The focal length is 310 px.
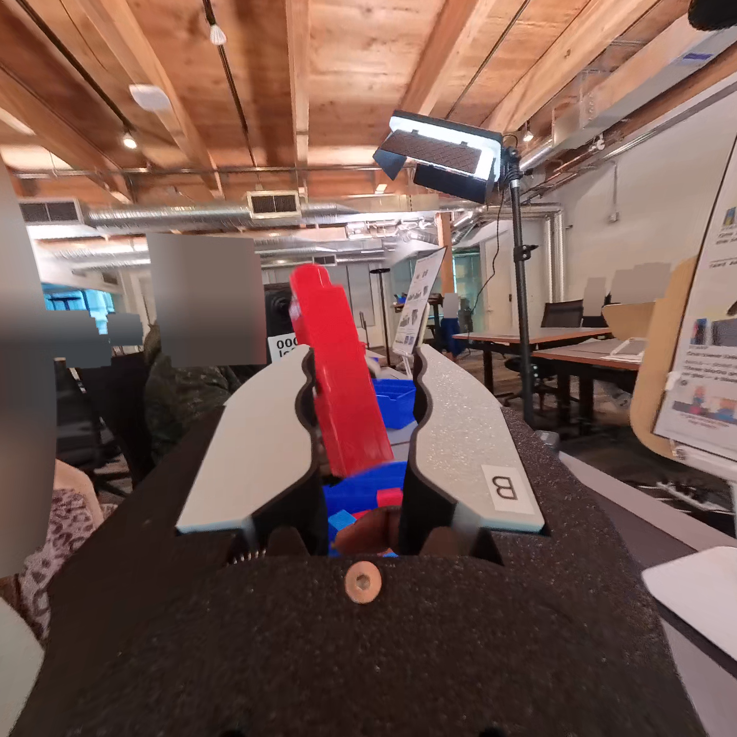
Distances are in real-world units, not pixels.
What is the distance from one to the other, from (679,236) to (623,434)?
127.73 inches

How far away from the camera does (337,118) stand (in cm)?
369.6

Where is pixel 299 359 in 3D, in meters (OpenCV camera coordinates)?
(-0.025, -0.003, 0.113)

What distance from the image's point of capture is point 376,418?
181 millimetres

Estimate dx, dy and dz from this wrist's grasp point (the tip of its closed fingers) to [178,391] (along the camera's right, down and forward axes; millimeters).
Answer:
(-502, 70, 676)

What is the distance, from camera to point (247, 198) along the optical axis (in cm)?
415.0

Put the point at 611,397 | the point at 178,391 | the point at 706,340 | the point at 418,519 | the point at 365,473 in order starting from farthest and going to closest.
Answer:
the point at 611,397, the point at 178,391, the point at 365,473, the point at 706,340, the point at 418,519

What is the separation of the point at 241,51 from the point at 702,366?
391.4 centimetres

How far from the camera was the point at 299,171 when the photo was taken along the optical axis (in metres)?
4.301

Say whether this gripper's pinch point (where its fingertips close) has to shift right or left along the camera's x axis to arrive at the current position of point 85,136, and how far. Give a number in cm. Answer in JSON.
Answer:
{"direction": "left", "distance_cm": 319.3}

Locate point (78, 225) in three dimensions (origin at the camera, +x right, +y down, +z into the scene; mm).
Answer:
(-3601, -1783, 3845)

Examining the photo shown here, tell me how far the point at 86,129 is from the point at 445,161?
4.757 m

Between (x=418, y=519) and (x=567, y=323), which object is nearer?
(x=418, y=519)

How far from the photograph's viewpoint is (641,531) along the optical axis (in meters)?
0.438

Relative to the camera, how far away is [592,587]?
0.175 feet

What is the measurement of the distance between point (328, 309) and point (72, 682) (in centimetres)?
16.6

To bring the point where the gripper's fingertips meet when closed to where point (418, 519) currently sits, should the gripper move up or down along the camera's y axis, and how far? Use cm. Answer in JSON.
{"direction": "down", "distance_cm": 4.6}

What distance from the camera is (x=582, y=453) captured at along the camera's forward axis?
6.712 feet

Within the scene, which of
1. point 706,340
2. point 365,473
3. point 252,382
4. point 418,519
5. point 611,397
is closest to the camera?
point 418,519

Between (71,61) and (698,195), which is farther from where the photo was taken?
(698,195)

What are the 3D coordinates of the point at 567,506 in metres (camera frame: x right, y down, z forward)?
(0.043, 0.030, 0.066)

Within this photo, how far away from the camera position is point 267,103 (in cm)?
333.8

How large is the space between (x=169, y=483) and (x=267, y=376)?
43 millimetres

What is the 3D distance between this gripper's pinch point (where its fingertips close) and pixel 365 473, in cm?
40.6

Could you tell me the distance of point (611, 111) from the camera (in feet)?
9.114

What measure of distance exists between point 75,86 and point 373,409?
4590 millimetres

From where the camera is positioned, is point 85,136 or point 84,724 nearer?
point 84,724
